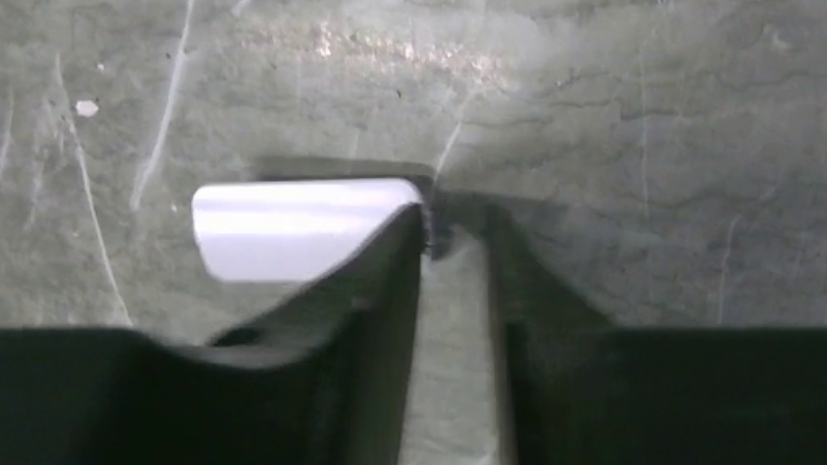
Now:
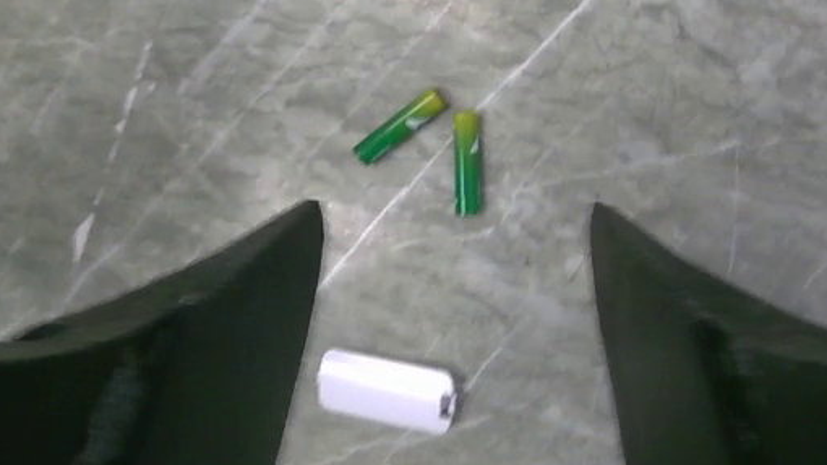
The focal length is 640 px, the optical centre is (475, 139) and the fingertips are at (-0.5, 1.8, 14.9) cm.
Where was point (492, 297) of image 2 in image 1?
[413, 42]
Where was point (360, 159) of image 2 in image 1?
out of view
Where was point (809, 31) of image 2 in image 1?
out of view
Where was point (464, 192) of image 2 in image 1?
out of view
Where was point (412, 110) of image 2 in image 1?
out of view
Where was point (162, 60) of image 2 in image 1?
out of view
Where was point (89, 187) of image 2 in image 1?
out of view
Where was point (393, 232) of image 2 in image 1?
out of view
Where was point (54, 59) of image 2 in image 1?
out of view
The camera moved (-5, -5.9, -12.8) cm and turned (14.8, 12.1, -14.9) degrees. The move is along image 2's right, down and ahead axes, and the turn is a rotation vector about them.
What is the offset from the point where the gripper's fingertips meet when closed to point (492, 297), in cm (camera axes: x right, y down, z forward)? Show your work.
Match in image 1: (413, 42)
Lens distortion: small
Corrected for the turn = (413, 42) rotated by (-14.8, -12.1, 14.9) degrees = (280, 175)
Shift in x = 280 - 492 = -212 px
Pixels from centre = 280 - 475 = -195 px
Depth = (focal length · move right - pixels from centre · move ahead) / shift = (640 · (-5) - (-195) · (-12.8)) / (-212) = (-3200 - 2496) / (-212) = -5696 / (-212) = 26.9 cm
Right of the camera = (x - centre x) · depth / focal length = (492 - 475) · 26.9 / 640 = 0.7 cm
Down from the camera = (y - centre y) · depth / focal length = (297 - 139) · 26.9 / 640 = 6.6 cm
Offset = (right, down, depth) - fingertips = (0.7, 6.6, 26.9) - (-0.5, 1.8, 14.9) = (1.2, 4.8, 12.0) cm
Would the fingertips close on that exact spot? no
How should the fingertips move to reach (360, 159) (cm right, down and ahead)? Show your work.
Match in image 1: out of view, so can't triangulate
Depth ≈ 26.8 cm
Right of the camera = (x - centre x) · depth / focal length = (360 - 475) · 26.8 / 640 = -4.8 cm
Down from the camera = (y - centre y) · depth / focal length = (159 - 139) · 26.8 / 640 = 0.8 cm
Offset = (right, down, depth) - fingertips = (-4.8, 0.8, 26.8) - (-0.5, 1.8, 14.9) = (-4.3, -1.0, 11.9) cm
Would the fingertips close on that exact spot? no
